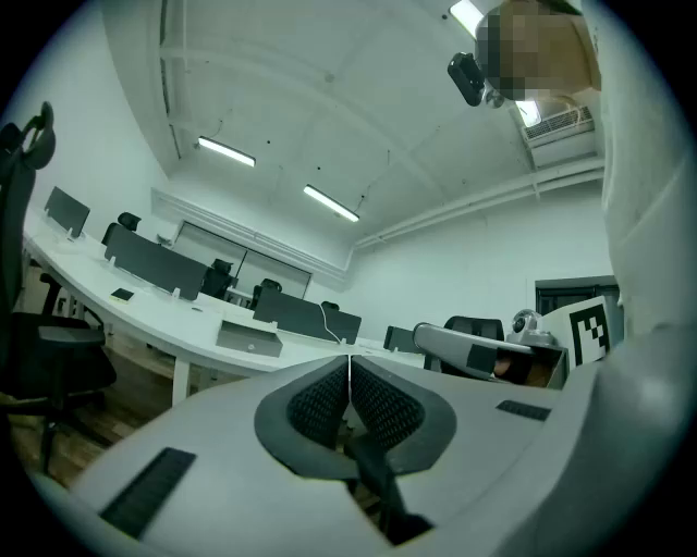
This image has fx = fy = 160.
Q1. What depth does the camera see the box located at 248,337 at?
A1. 0.51 meters

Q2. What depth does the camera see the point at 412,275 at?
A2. 2.79 meters

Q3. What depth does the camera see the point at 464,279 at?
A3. 2.01 meters

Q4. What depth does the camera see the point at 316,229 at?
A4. 4.03 meters

